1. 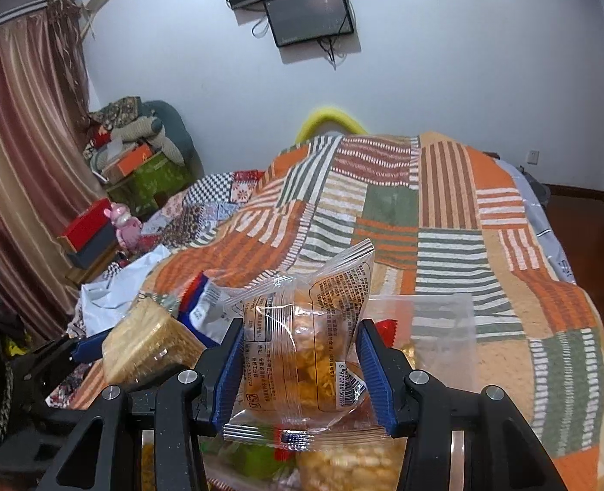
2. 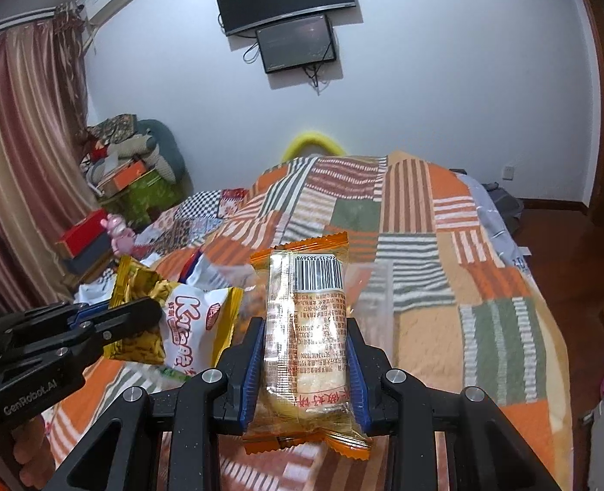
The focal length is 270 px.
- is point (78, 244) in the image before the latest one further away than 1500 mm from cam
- No.
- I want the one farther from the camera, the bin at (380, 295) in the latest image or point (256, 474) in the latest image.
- The bin at (380, 295) in the latest image.
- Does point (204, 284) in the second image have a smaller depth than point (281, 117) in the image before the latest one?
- Yes.
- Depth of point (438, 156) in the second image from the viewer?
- 1399 mm.
